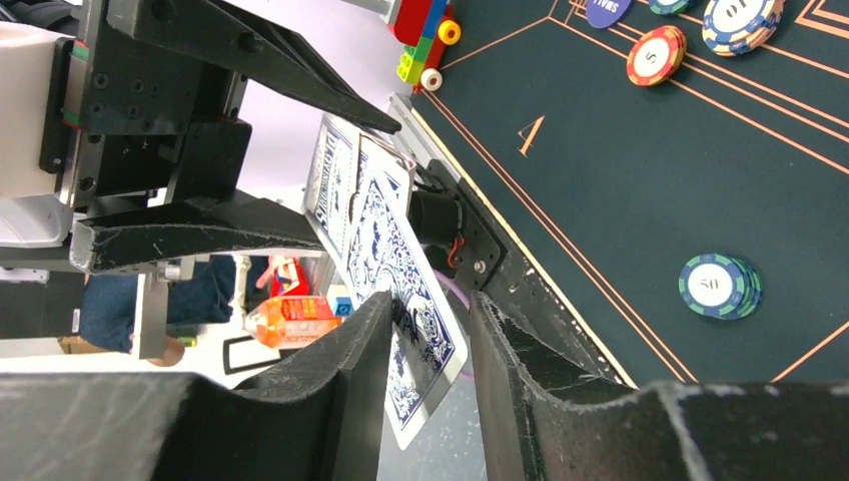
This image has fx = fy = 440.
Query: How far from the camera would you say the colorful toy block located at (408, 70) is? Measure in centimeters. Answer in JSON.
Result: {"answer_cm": 58.6}
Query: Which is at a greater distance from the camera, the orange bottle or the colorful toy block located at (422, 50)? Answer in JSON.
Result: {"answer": "orange bottle"}
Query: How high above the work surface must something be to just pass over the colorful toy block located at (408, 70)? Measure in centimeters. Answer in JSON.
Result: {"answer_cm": 4.7}
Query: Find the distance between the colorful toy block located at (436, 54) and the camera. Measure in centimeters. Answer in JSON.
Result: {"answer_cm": 58.2}
